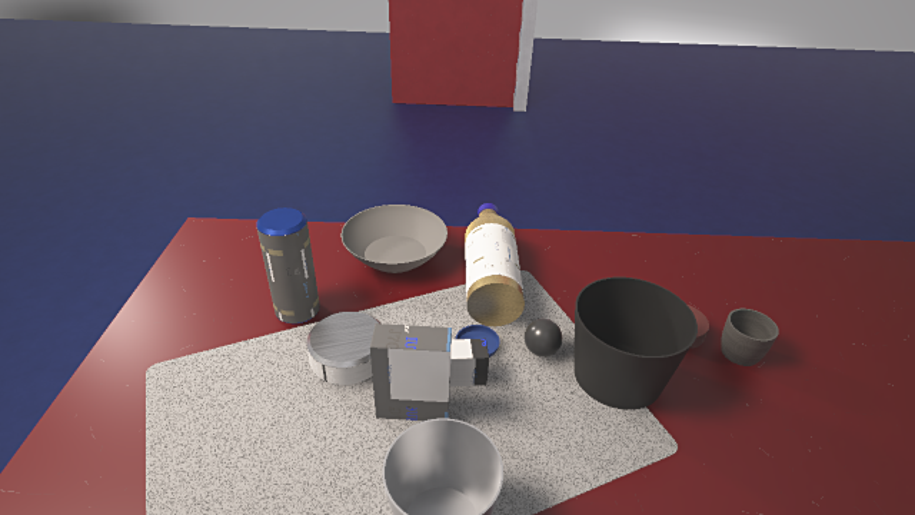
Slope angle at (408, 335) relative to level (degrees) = 0
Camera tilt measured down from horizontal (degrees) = 36
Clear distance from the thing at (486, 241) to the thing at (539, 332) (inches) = 0.9
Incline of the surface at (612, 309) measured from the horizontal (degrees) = 82
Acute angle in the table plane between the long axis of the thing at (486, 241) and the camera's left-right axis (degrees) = 90
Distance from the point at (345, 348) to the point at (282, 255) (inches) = 4.8
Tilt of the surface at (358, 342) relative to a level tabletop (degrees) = 0
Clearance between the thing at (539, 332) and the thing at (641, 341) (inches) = 0.6
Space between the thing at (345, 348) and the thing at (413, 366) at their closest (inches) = 0.9
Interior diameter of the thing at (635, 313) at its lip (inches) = 4.6
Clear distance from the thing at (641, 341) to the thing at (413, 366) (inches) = 5.1
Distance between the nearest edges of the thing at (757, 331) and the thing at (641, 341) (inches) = 3.0
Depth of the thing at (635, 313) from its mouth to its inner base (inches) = 3.4
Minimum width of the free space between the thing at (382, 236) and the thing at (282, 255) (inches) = 2.4
